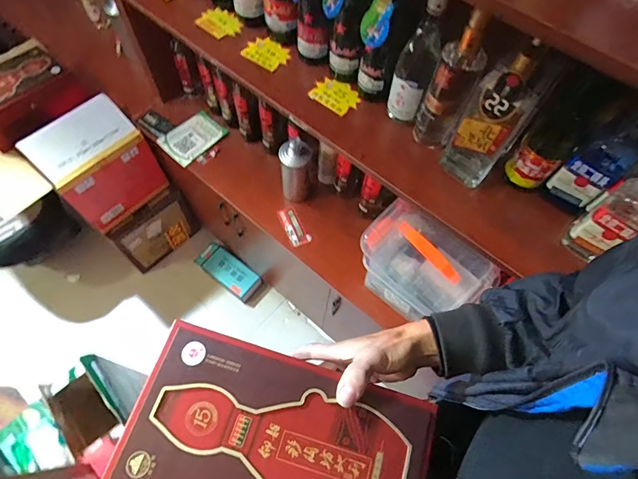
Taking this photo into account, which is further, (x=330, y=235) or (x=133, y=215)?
(x=133, y=215)

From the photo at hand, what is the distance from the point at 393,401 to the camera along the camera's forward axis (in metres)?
0.382

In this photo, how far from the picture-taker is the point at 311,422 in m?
0.371

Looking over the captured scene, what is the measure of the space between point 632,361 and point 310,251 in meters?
0.798

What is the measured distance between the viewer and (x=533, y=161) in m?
0.609

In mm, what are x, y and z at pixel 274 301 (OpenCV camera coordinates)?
(-177, 249, 1506)

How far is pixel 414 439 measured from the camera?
36.7 centimetres

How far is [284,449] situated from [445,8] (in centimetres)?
59.2

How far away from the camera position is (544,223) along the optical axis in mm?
648

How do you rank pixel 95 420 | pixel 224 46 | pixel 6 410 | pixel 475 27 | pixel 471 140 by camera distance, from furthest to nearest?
1. pixel 6 410
2. pixel 95 420
3. pixel 224 46
4. pixel 471 140
5. pixel 475 27

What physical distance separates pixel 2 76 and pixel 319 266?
3.340 feet

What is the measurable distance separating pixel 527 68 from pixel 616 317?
369 mm

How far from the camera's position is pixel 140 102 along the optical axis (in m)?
1.341

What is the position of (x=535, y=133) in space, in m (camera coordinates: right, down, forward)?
(0.367, -0.180, 0.638)

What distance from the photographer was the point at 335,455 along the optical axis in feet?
1.186

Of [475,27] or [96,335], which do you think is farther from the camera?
[96,335]

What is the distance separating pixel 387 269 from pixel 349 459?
482mm

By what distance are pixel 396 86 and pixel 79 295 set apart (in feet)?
4.806

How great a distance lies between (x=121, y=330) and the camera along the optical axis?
4.789 feet

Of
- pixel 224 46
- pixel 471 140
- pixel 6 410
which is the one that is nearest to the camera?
pixel 471 140

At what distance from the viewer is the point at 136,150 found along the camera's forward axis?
118.8 centimetres

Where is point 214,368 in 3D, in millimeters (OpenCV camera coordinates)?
(-105, 130, 377)

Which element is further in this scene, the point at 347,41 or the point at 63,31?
the point at 63,31
